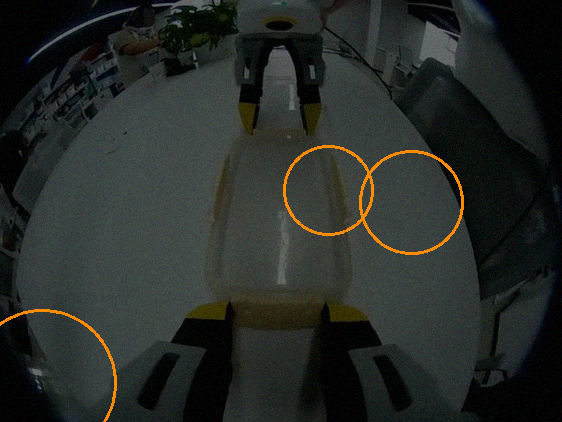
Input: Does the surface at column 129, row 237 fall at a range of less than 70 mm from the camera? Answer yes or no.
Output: no
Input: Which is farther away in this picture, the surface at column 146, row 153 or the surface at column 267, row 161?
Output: The surface at column 146, row 153 is further.
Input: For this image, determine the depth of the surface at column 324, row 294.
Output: About 118 mm from the camera.
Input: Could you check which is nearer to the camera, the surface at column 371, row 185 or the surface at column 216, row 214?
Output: The surface at column 216, row 214 is nearer the lens.
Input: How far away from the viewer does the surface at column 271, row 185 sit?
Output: 166 mm from the camera.
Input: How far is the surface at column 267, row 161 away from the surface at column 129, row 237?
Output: Best guess: 169 mm.
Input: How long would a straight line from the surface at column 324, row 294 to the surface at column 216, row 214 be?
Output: About 103 mm apart.
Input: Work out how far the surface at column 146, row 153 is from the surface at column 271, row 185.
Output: Roughly 210 mm in a straight line.
